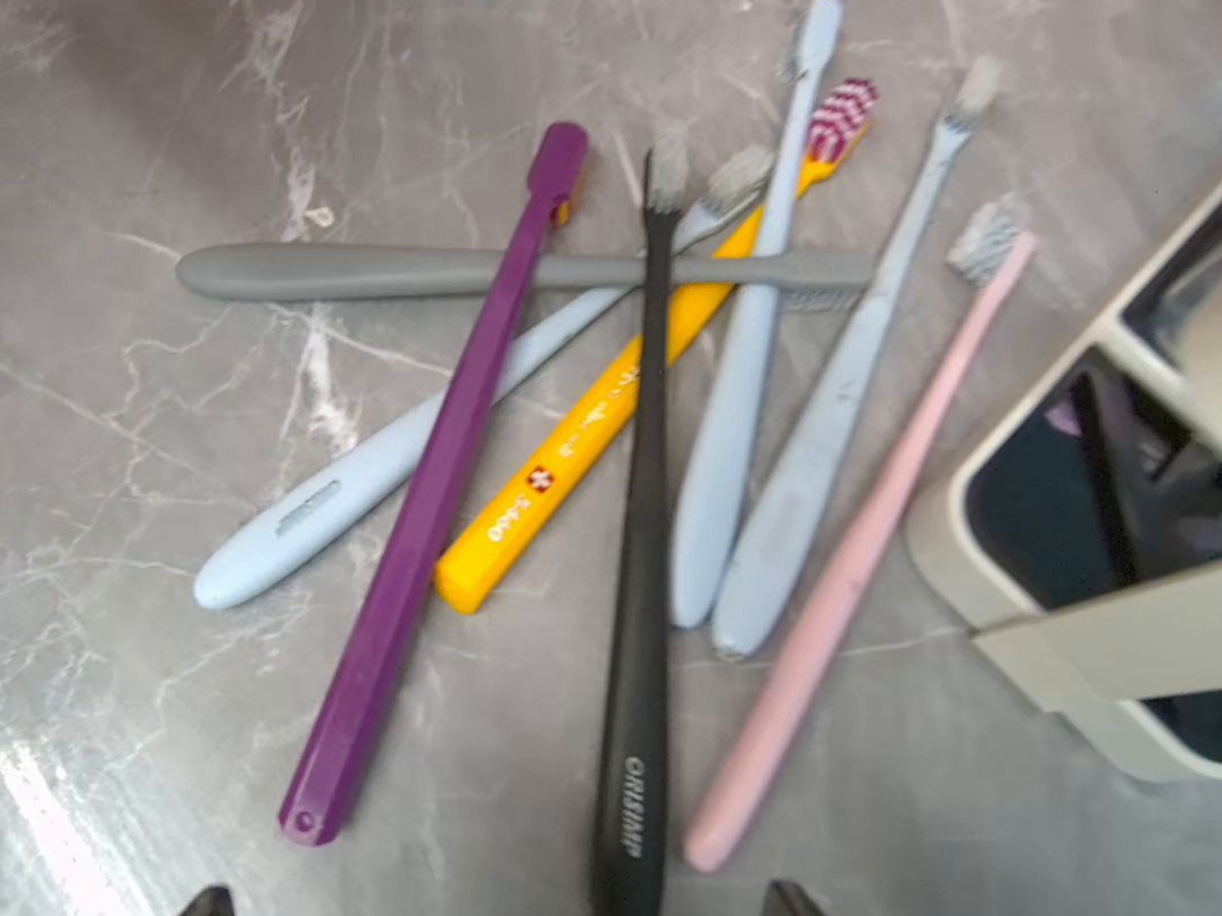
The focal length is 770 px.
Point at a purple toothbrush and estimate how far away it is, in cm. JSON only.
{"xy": [354, 712], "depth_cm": 16.6}
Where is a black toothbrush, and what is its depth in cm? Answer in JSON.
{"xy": [633, 744], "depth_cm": 16.5}
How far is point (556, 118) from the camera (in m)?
0.232
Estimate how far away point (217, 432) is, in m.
0.199
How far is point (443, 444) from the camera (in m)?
0.184
